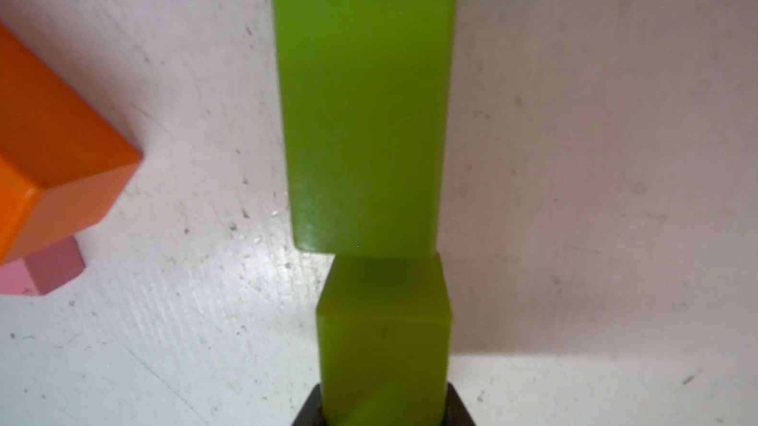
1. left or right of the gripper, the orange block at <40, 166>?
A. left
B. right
A
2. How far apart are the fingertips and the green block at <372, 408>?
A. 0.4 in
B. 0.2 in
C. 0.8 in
C
